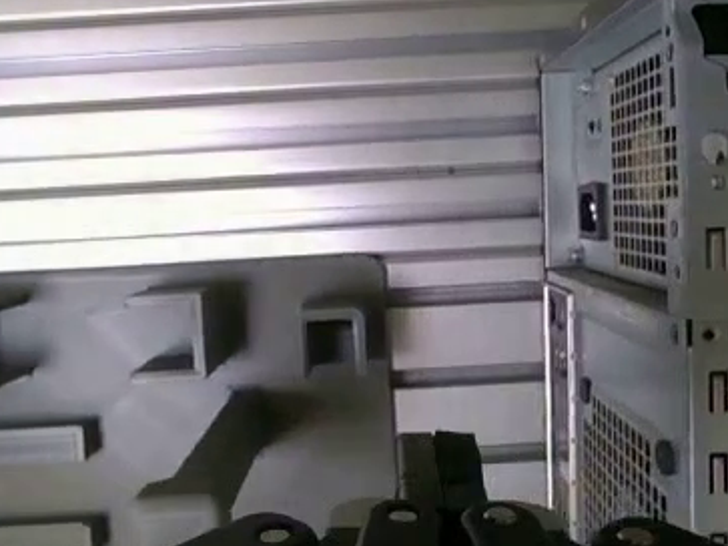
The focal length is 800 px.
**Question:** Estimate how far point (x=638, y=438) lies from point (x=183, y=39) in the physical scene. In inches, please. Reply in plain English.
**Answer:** From point (x=183, y=39) to point (x=638, y=438) it is 10.4 inches.

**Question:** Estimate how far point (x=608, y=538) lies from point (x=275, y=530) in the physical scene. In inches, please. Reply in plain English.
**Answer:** From point (x=275, y=530) to point (x=608, y=538) it is 1.8 inches.

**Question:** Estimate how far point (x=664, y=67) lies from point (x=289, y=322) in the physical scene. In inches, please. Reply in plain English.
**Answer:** From point (x=289, y=322) to point (x=664, y=67) it is 8.4 inches.

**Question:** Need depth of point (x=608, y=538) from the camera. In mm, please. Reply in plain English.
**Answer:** Seen from the camera, point (x=608, y=538) lies at a depth of 111 millimeters.

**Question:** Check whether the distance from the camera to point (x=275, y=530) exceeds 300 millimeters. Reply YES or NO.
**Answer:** NO

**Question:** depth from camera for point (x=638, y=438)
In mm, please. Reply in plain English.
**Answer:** The depth of point (x=638, y=438) is 250 millimeters.

